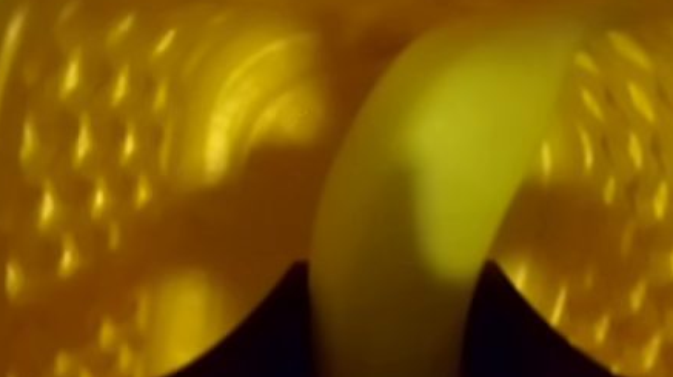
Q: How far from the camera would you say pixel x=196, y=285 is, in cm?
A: 19.1 centimetres
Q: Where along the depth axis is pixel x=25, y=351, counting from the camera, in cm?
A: 12.6 centimetres
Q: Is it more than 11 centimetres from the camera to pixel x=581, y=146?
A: yes
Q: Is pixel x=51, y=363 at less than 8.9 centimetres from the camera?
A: no
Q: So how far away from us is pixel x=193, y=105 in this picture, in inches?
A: 6.8 inches
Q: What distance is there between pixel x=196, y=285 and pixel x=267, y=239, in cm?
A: 2.8 centimetres
